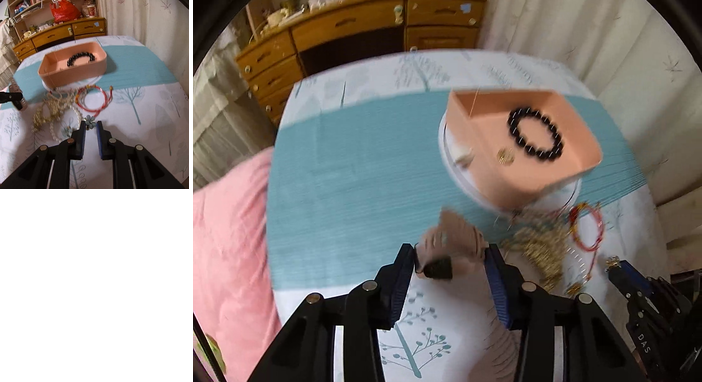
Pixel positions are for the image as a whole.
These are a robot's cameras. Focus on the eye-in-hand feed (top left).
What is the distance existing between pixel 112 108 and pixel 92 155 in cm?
9.4

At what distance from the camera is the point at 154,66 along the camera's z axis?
0.24 m

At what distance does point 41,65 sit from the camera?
0.21 meters

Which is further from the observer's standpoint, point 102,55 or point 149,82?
point 102,55

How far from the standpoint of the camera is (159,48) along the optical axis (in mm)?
251

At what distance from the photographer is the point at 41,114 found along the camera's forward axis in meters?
0.17

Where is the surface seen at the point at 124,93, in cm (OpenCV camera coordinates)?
(6.5, -0.2, 18.3)

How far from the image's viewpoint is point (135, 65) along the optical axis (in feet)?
0.79

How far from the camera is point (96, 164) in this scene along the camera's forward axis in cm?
11.0

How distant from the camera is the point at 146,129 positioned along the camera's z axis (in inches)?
5.32

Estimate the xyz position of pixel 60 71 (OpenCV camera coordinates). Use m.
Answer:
(-0.073, -0.050, 0.179)

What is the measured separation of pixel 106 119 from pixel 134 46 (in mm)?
342

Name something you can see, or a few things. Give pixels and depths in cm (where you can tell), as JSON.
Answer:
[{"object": "pink box", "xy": [73, 73], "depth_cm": 19.1}, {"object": "teal runner", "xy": [134, 65], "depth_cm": 24.0}, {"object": "round table", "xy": [155, 116], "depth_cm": 14.6}, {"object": "blue flower earring", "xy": [90, 122], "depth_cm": 13.2}, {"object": "red bag", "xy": [64, 11]}, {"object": "wooden dresser", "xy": [61, 34], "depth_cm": 75.6}]

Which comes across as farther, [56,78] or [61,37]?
[61,37]

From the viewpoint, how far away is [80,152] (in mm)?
61

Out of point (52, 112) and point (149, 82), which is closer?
point (52, 112)

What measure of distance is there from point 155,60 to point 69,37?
2.934 ft

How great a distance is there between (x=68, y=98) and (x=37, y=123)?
8.6 centimetres
